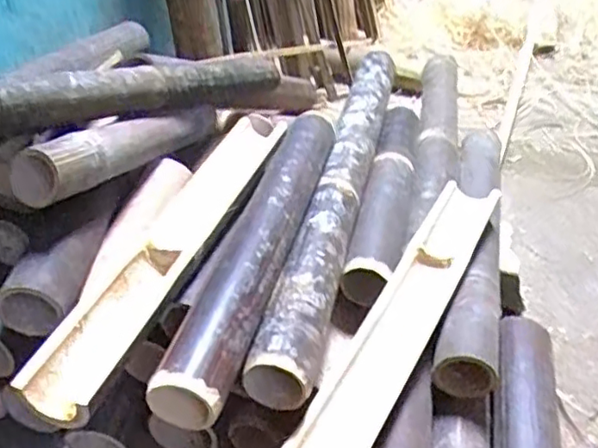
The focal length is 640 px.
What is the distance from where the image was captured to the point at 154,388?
49.6cm

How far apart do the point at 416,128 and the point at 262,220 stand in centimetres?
41.8

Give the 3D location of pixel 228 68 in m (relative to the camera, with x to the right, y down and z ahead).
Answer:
(-0.107, -0.237, 0.974)

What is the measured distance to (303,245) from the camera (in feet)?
2.21

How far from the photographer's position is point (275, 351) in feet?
1.81

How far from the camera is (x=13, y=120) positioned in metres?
0.65

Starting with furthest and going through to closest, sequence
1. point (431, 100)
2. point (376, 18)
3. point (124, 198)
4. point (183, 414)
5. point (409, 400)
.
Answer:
point (376, 18) → point (431, 100) → point (124, 198) → point (409, 400) → point (183, 414)

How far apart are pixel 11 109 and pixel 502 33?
4.083ft

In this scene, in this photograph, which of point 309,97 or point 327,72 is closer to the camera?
point 309,97

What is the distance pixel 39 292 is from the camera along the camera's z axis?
24.06 inches

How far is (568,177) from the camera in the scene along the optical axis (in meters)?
1.09

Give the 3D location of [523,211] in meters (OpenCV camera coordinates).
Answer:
(0.359, -0.020, 1.022)

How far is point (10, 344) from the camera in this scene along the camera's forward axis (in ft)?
2.15

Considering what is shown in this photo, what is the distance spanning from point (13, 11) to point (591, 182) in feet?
3.16

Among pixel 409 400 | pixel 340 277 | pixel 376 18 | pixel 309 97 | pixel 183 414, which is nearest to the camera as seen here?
pixel 183 414

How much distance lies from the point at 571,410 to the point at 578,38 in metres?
1.13

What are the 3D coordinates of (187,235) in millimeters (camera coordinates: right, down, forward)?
(-131, 14, 753)

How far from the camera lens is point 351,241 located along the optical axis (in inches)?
29.03

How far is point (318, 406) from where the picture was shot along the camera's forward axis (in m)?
0.59

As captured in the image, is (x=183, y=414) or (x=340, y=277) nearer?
(x=183, y=414)

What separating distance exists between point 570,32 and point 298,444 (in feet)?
4.52

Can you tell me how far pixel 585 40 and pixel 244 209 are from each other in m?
1.20
